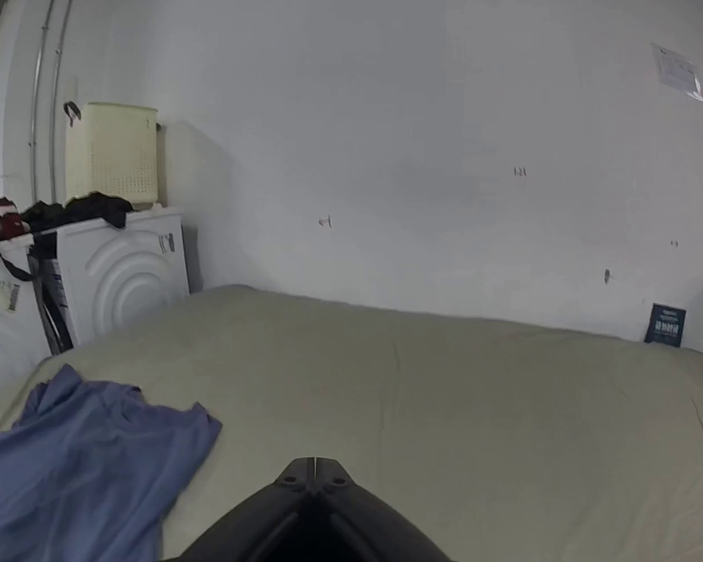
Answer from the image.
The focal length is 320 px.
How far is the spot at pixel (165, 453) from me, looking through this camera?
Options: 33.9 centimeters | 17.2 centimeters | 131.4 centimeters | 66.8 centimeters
33.9 centimeters
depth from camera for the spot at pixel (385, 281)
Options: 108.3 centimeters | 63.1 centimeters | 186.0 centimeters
108.3 centimeters
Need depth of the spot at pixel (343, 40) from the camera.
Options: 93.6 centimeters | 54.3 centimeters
93.6 centimeters
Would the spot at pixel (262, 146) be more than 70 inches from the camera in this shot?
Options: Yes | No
No
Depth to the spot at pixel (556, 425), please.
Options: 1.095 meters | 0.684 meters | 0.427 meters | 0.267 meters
0.427 meters
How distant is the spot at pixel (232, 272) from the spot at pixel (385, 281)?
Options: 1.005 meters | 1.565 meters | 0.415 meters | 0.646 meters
0.646 meters
